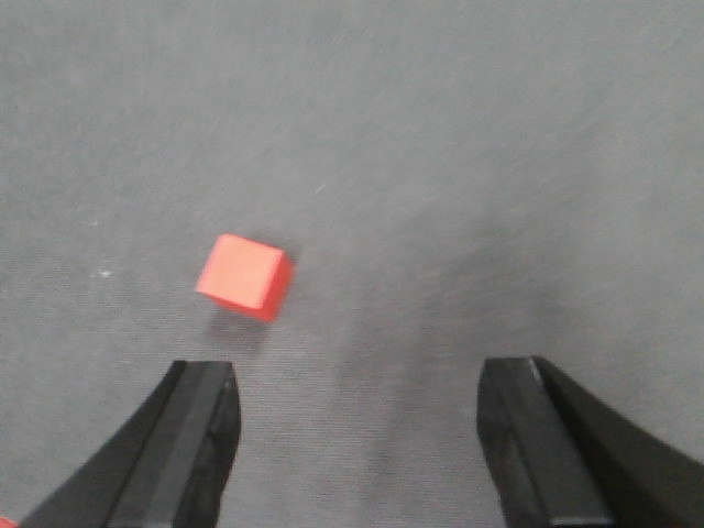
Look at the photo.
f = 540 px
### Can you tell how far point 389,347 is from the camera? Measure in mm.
313 mm.

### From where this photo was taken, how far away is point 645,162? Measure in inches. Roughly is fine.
14 in.

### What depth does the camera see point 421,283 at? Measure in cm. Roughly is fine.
33 cm.

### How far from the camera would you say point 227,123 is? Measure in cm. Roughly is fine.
38 cm.

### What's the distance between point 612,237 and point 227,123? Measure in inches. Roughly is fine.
10 in.

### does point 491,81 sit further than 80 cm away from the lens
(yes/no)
No.

